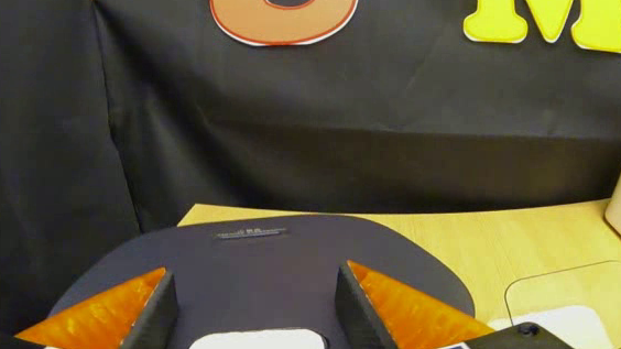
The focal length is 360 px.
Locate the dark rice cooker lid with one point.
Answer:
(265, 277)

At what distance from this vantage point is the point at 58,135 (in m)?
0.588

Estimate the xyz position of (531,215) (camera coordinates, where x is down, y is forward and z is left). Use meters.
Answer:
(0.105, 0.580, -0.431)

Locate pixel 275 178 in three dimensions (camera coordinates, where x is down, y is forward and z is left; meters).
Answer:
(0.010, 0.670, 0.066)

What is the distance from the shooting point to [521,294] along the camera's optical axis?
1.283ft

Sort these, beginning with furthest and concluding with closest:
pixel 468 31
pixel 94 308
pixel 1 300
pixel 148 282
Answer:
pixel 1 300, pixel 468 31, pixel 148 282, pixel 94 308

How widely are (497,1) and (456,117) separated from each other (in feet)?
0.736

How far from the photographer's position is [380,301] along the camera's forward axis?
0.126 metres

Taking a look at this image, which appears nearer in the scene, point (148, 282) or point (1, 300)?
point (148, 282)

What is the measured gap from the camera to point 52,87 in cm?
55.0

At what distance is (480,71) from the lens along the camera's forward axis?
0.488 metres

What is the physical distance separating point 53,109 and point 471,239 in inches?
33.13

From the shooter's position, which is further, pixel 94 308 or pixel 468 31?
pixel 468 31

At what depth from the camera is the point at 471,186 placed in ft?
1.966

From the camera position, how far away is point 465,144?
55.2 centimetres

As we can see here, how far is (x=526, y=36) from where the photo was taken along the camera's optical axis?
43.6 centimetres

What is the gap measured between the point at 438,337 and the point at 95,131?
29.98 inches

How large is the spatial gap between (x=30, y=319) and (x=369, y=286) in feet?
3.066
